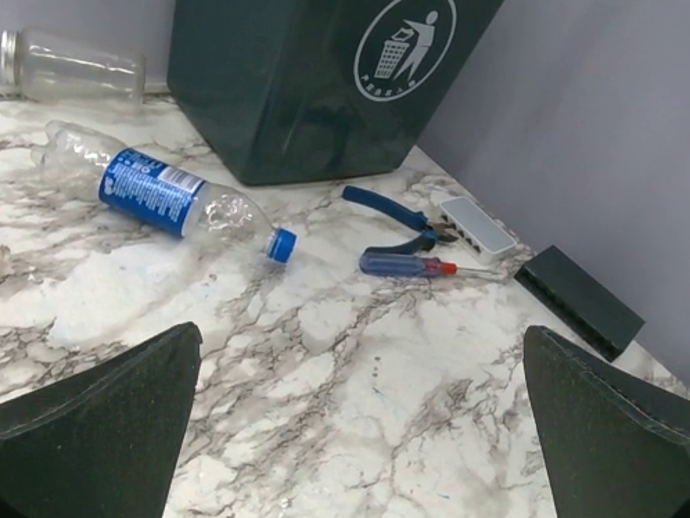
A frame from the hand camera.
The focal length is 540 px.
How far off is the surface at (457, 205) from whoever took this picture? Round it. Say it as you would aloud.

seventy-three centimetres

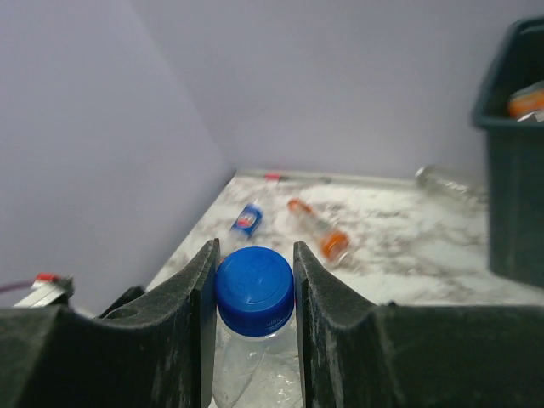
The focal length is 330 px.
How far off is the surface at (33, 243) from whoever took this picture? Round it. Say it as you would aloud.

seventy centimetres

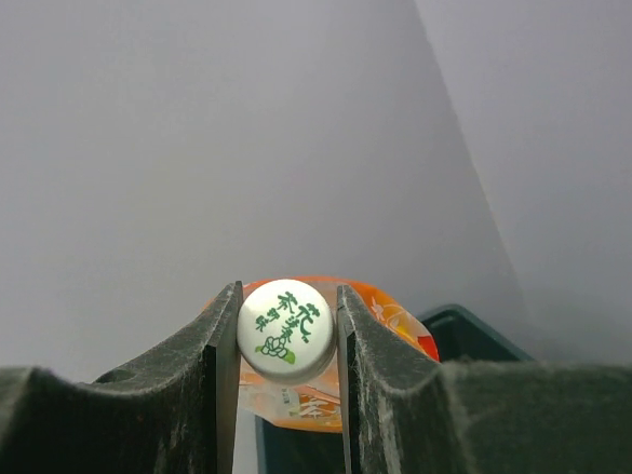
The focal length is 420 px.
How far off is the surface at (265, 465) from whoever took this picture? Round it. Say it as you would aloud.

forty-seven centimetres

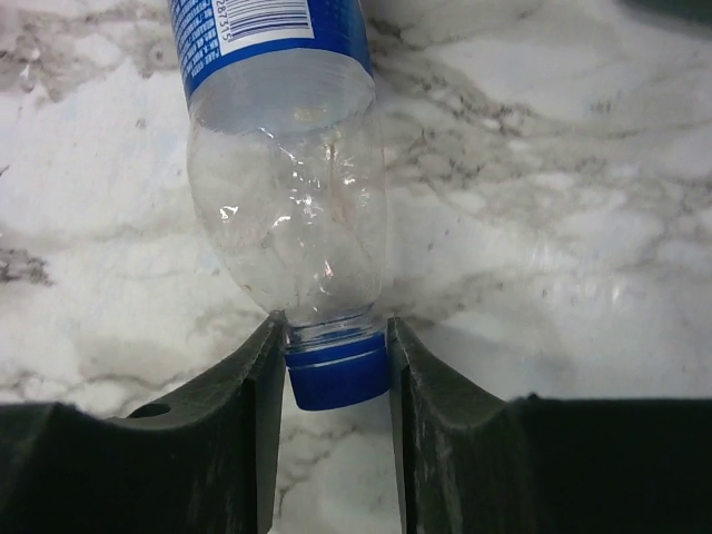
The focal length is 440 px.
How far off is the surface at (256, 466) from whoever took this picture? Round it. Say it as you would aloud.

nine centimetres

